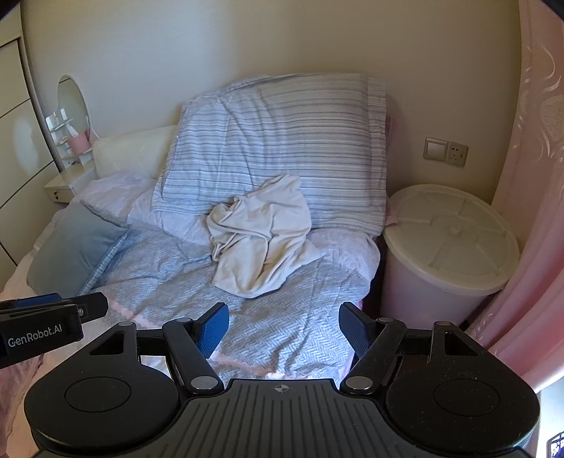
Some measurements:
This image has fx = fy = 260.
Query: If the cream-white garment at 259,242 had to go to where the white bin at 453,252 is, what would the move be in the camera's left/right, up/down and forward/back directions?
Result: right: 54.7 cm; down: 2.7 cm; back: 4.5 cm
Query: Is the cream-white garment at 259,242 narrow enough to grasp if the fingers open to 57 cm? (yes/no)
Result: yes
